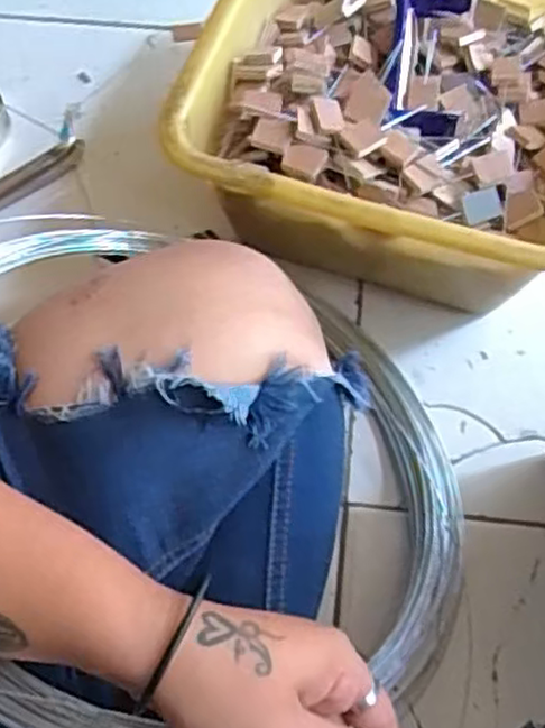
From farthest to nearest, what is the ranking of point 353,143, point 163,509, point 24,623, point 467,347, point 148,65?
point 148,65
point 467,347
point 353,143
point 163,509
point 24,623

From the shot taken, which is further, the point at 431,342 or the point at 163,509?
the point at 431,342

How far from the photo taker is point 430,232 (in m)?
0.454

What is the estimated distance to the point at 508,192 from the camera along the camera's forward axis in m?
0.511

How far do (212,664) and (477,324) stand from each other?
1.157 feet

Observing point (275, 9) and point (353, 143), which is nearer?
point (353, 143)

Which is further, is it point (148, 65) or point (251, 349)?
point (148, 65)

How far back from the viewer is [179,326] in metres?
0.381

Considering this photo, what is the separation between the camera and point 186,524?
360mm

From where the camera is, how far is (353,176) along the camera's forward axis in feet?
1.655

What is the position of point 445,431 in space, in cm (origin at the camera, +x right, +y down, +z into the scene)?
(11.7, 4.6, 53.1)

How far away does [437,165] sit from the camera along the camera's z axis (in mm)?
508

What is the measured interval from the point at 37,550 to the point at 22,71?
51.7 cm

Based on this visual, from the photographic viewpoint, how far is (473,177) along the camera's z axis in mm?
500

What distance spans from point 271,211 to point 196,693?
1.044ft

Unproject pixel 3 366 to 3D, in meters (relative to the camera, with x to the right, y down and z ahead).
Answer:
(-0.127, 0.001, 0.376)

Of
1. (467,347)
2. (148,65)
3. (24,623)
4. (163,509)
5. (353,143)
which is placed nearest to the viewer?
(24,623)

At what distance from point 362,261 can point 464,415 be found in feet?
0.411

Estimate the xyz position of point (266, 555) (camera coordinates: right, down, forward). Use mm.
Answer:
(-3, 92, 373)

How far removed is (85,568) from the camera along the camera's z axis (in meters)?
0.293

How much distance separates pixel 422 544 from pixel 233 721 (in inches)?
7.98

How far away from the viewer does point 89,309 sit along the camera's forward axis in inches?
15.59

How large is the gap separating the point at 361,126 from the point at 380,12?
0.433ft
